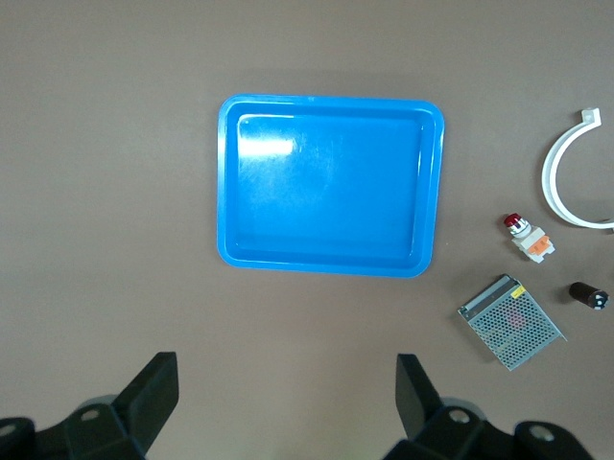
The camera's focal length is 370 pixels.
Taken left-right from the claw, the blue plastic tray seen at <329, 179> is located 4 centimetres right.
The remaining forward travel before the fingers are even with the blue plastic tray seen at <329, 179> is 43 centimetres.
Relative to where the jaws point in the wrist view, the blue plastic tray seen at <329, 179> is 11 centimetres up.
